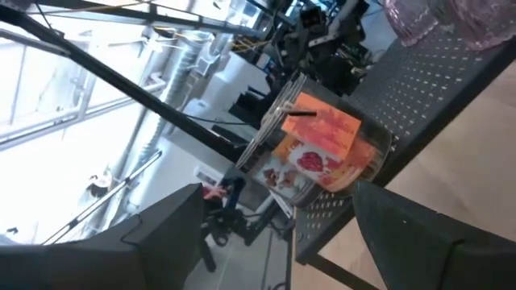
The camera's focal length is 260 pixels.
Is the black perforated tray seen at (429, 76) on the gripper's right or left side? right
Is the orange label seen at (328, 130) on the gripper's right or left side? right
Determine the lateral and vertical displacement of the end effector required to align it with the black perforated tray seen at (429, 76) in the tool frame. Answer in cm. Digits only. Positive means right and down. (13.7, -3.4)
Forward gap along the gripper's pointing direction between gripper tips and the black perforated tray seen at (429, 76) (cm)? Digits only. 13.2
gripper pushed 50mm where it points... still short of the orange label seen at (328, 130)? yes
